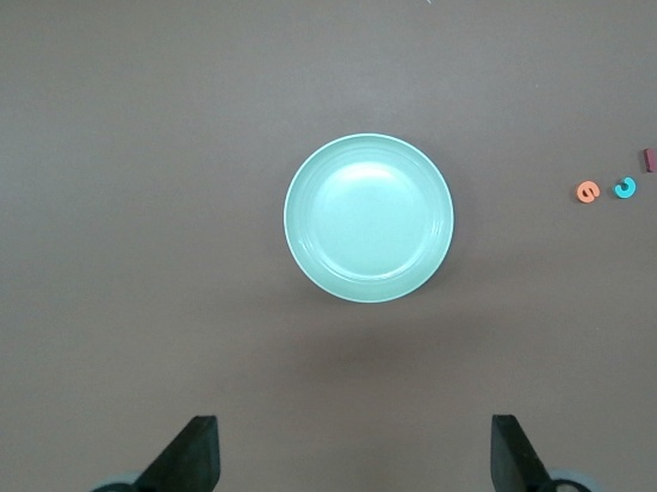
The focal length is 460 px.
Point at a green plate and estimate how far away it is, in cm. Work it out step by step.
Pixel: (370, 206)
Opposite edges: (284, 218), (452, 218)
Size in the image = 452 - 284 = 168 px
Real size ≈ 19.5 cm
Depth = focal length × real size / size in the image = 460 × 19.5 / 168 = 53.4 cm
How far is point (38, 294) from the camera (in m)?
0.569
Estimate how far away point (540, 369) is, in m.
0.591
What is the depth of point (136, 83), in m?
0.533
